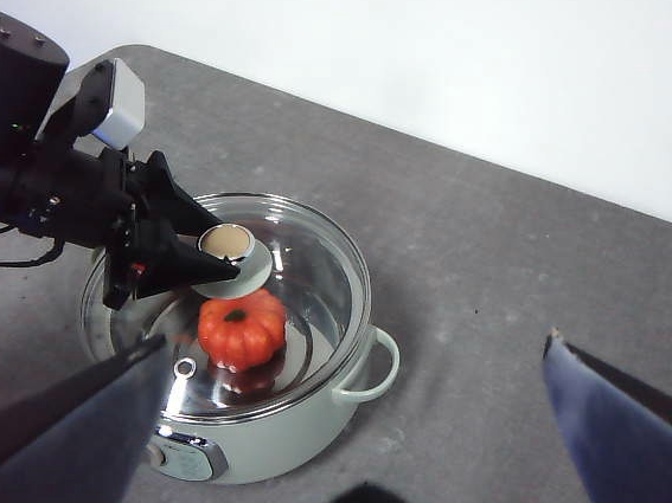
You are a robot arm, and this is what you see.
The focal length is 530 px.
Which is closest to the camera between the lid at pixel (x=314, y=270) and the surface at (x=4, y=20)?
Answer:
the surface at (x=4, y=20)
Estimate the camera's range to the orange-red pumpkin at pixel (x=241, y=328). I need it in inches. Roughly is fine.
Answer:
roughly 19 in
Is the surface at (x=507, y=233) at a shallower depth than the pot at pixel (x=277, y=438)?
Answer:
nope
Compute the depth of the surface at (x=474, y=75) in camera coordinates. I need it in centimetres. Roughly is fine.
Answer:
roughly 75 cm
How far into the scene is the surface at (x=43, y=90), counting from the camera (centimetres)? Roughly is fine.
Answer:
roughly 31 cm
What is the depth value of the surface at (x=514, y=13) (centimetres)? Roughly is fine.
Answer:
roughly 67 cm
